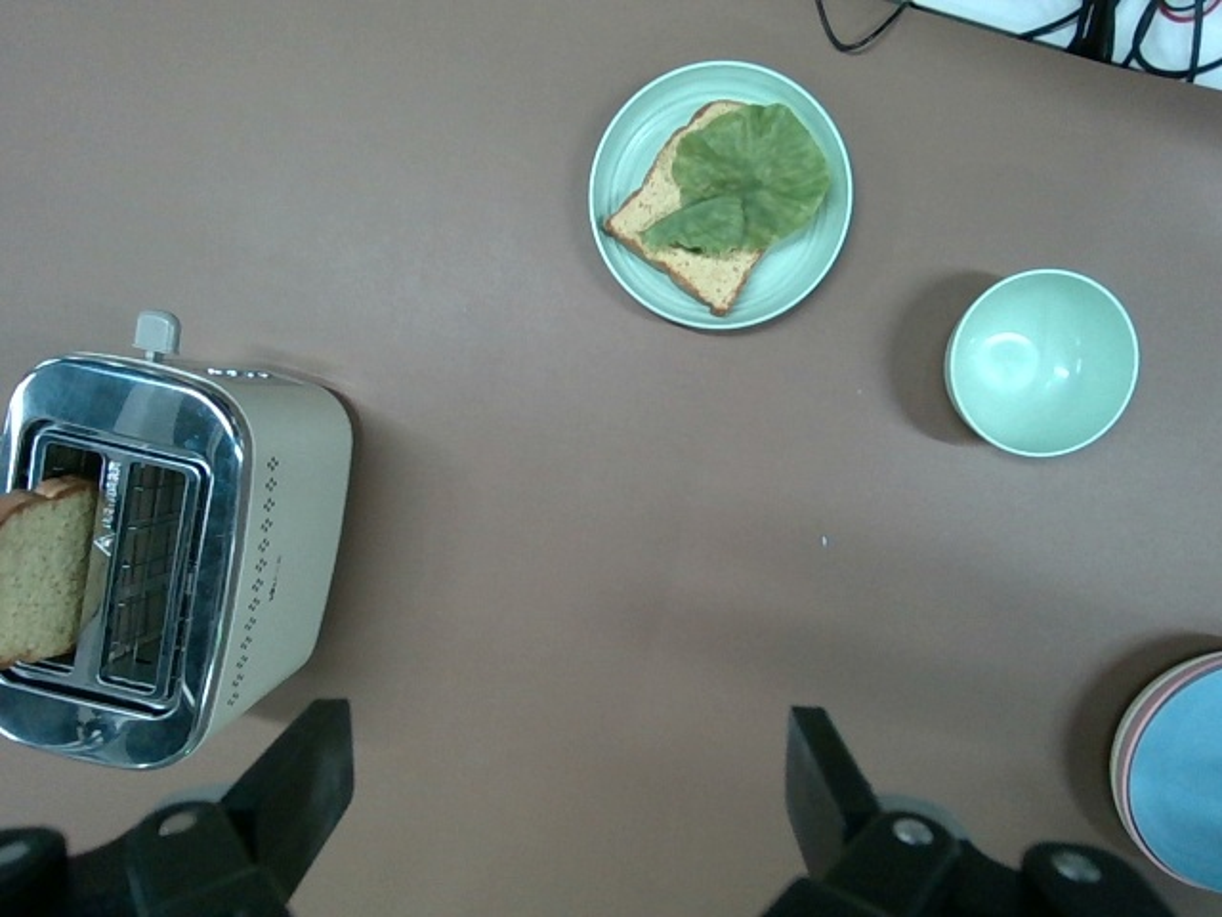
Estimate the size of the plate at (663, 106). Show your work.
Actual size: about 20.3 cm
Opposite edges: (721, 62), (721, 329)
Size in pixels = 329 - 62 = 267 px
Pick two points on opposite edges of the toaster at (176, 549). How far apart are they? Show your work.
Actual size: about 28.1 cm
Opposite edges: (176, 319), (176, 759)
Size in pixels = 759 - 319 = 440 px
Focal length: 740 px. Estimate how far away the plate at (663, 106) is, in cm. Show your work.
Depth = focal length * actual size / size in pixels = 740 * 20.3 / 267 = 56.3 cm
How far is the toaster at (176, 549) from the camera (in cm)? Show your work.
Depth = focal length * actual size / size in pixels = 740 * 28.1 / 440 = 47.3 cm
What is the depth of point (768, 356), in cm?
59.2
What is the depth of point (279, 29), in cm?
58.4
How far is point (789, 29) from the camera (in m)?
0.571
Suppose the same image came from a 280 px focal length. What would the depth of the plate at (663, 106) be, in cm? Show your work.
Depth = focal length * actual size / size in pixels = 280 * 20.3 / 267 = 21.3 cm
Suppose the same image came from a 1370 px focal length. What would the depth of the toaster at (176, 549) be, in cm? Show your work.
Depth = focal length * actual size / size in pixels = 1370 * 28.1 / 440 = 87.5 cm
